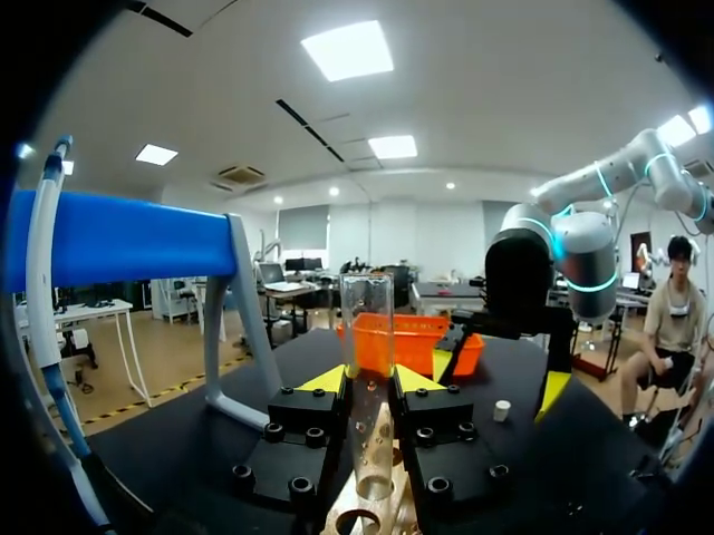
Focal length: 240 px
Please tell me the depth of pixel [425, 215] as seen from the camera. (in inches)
Somewhere near 198.8 in.

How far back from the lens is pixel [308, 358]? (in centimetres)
About 50.5 cm from the camera.

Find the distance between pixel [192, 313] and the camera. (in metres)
3.448 m from the camera.

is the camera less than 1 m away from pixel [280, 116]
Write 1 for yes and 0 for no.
0

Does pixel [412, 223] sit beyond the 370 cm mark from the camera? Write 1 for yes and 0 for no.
1

